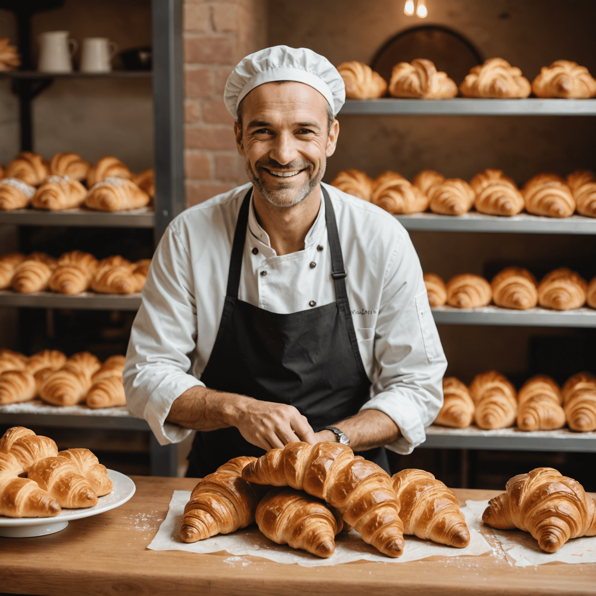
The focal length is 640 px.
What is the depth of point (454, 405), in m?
2.691
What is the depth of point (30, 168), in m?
2.990
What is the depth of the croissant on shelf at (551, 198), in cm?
266.0
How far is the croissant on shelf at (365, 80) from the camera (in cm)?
262.3
